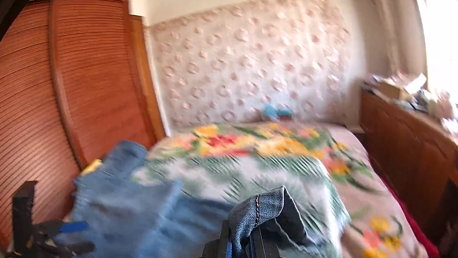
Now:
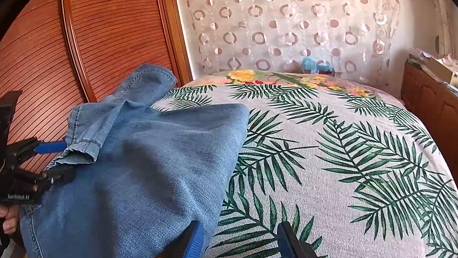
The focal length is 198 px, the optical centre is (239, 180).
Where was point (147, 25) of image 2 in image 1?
[124, 89]
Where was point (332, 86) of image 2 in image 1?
[285, 130]
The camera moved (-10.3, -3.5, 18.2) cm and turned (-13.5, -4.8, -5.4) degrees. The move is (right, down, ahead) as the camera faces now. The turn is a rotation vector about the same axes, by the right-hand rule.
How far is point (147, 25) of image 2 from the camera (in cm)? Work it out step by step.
In image 1: (124, 89)
Lens distortion: too large to triangulate
Depth: about 82.4 cm
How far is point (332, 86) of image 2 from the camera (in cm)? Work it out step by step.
In image 1: (285, 130)
Lens distortion: too large to triangulate
Depth: about 106.5 cm
